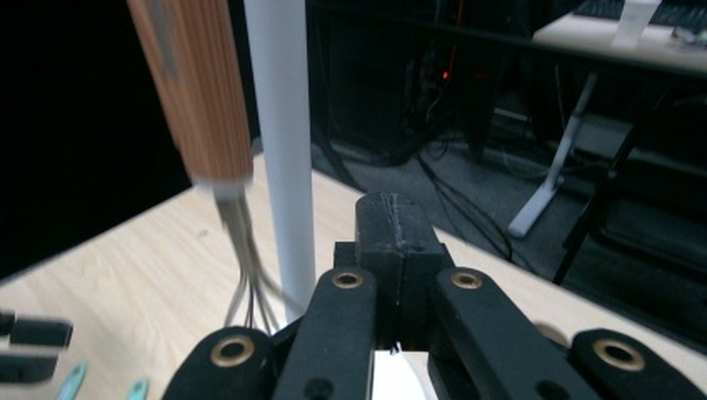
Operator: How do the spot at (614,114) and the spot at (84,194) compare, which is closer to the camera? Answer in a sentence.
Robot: Looking at the spot at (614,114) and the spot at (84,194), what sits nearer the lens is the spot at (84,194).
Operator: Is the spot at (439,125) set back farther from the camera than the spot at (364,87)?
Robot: yes
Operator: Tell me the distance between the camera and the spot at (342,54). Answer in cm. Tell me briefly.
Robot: The depth of the spot at (342,54) is 166 centimetres.
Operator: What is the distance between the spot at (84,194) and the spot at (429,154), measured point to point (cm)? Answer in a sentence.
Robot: A straight line from the spot at (84,194) to the spot at (429,154) would be 149 centimetres long.
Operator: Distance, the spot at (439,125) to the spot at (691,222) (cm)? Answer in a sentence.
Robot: Between the spot at (439,125) and the spot at (691,222), the distance is 129 centimetres.
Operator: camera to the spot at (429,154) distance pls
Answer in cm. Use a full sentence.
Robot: The camera's distance to the spot at (429,154) comes out to 190 centimetres.
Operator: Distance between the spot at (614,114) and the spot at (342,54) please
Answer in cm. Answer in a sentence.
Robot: The distance of the spot at (614,114) from the spot at (342,54) is about 115 centimetres.
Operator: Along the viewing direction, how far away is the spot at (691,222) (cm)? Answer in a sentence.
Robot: The z-distance from the camera to the spot at (691,222) is 84 centimetres.
